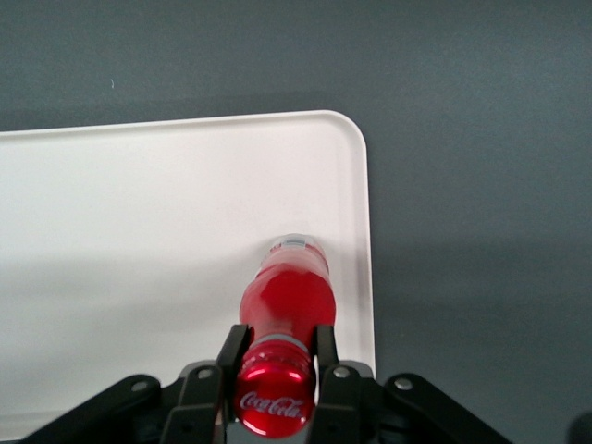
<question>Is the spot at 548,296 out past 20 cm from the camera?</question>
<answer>Yes</answer>
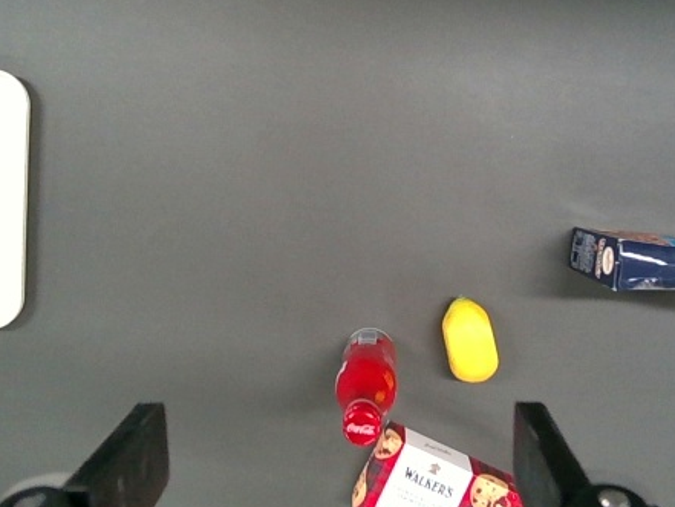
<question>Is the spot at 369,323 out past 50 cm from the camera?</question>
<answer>Yes</answer>
